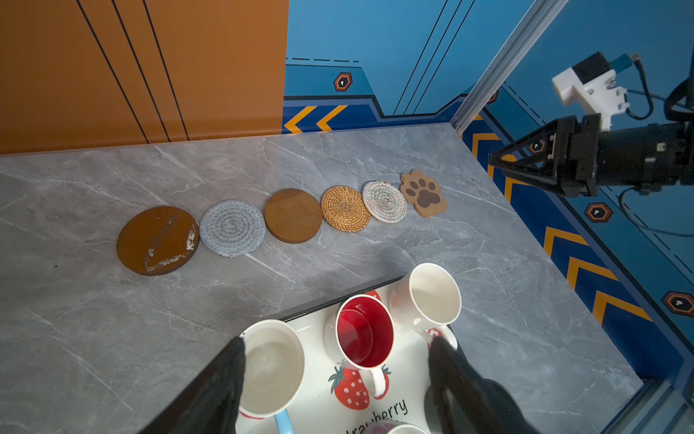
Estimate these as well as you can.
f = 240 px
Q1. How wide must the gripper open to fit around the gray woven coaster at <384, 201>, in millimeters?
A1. 106 mm

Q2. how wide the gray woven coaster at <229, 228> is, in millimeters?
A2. 110 mm

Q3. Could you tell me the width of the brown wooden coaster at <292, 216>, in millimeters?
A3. 109 mm

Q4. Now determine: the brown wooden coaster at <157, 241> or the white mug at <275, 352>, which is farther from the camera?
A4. the brown wooden coaster

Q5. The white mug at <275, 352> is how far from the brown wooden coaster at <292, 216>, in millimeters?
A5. 232 mm

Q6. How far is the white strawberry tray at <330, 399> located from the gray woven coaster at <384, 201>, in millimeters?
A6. 353 mm

